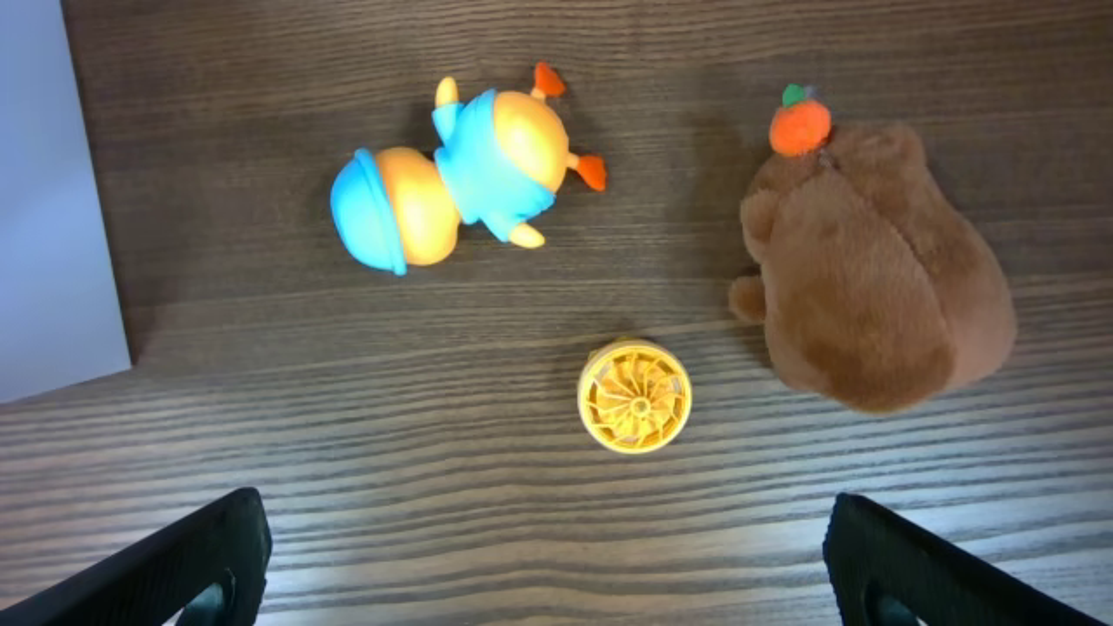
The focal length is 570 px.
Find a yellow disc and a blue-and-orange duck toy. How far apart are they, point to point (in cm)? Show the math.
Yellow disc: pixel (635, 385), depth ~ 25.1 cm
Blue-and-orange duck toy: pixel (489, 181), depth ~ 22.5 cm
Difference in the image plane ~ 10.5 cm
Depth difference = 25.1 - 22.5 = 2.6 cm
Distance = sqrt(difference in the image plane**2 + depth difference**2) = sqrt(10.5**2 + 2.6**2) = 10.8 cm
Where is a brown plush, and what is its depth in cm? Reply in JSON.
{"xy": [879, 298], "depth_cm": 18.8}
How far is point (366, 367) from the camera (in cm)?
27.4
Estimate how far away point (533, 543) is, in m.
0.284
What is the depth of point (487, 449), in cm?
27.8
